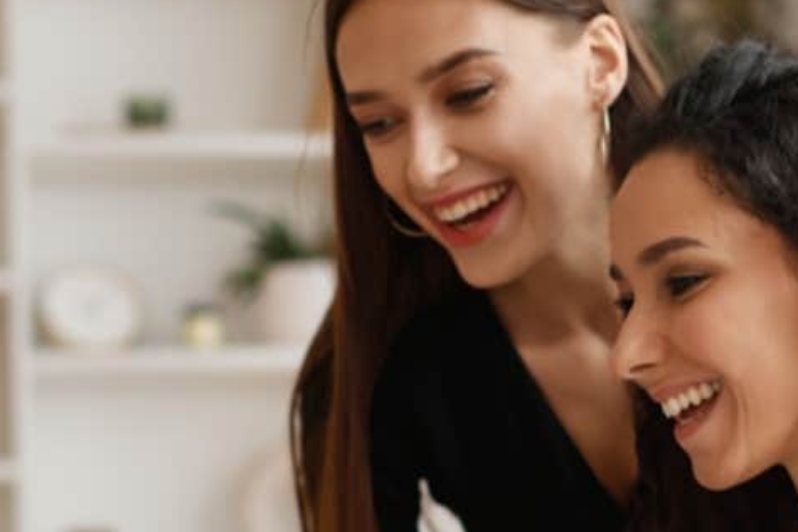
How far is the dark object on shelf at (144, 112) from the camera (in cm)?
412.9
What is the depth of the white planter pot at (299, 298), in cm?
407.8
